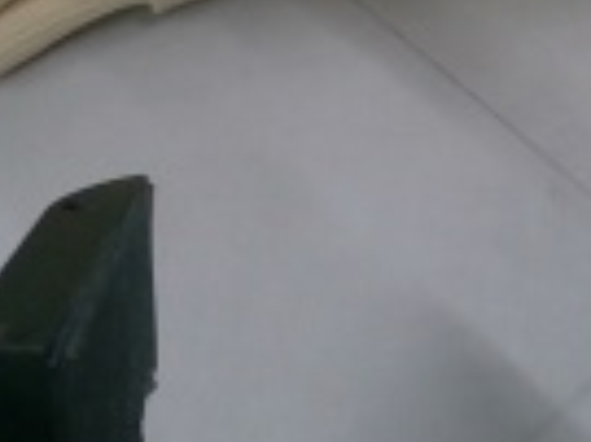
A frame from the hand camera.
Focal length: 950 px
> camera to pixel [457, 28] distance pls
No need to be exact.
~17 cm.
> camera to pixel [527, 242] distance pls
No need to be exact.
~15 cm.
> camera to pixel [496, 374] distance pls
No need to be exact.
~14 cm.
